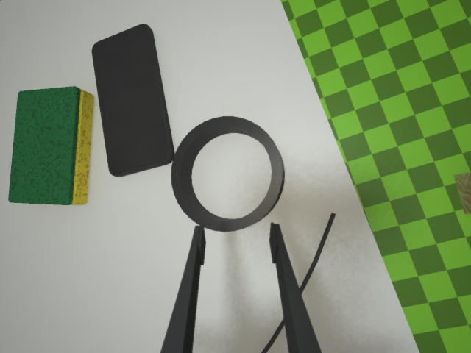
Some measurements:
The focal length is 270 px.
Q: How far does the arm still need to advance before the fingertips are even with the surface at column 271, row 71? (Unit: metres)
A: About 0.139m along the axis.
Q: the sponge located at column 51, row 146 less than 0.1m from the end effector fingertips
A: No
Q: left or right of the gripper, the surface at column 113, row 134?
A: For the surface at column 113, row 134, it's left.
Q: How big is the gap between the gripper tips and the phone located at column 132, row 102? (Unit: metres)
A: 0.179m.
Q: what sideways move puts the gripper in line with the roll of tape located at column 190, row 156? (Unit: metres)
A: 0.039m left, roughly.
Q: What forward advance puts the fingertips level with the roll of tape located at column 190, row 156? (Unit: metres)
A: About 0.096m along the axis.
Q: Check: the surface at column 291, row 160 lies to the left of the end effector?
A: No
